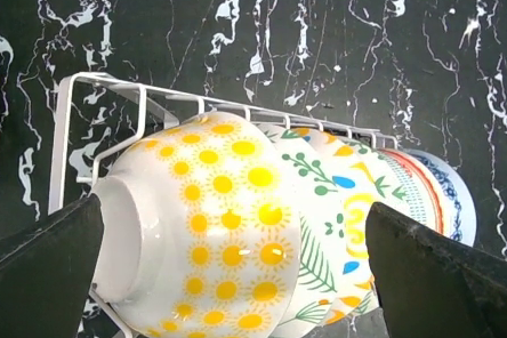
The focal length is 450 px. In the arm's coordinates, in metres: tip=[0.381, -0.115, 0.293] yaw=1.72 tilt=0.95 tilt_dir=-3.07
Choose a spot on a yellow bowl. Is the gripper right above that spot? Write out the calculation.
Yellow bowl: pixel (198, 266)
Spot straight below the gripper: (226, 203)
Gap right in the image ≈ -0.011 m
Gap up in the image ≈ -0.024 m
Image right, in the arm's axes = (cos(yaw), sin(yaw)) = (cos(1.72), sin(1.72)) = (-0.149, 0.989)
Image up, in the arm's axes = (-sin(yaw), cos(yaw)) = (-0.989, -0.149)
Move = gap right * image right + gap up * image up = -0.011 * (-0.149, 0.989) + (-0.024) * (-0.989, -0.149) = (0.025, -0.007) m
Target = tip + move = (0.381, -0.115) + (0.025, -0.007) = (0.406, -0.122) m
Distance to move = sqrt(0.025^2 + (-0.007)^2) = 0.026 m
Lined up (within 0.02 m)? 0.026 >= 0.02, so no
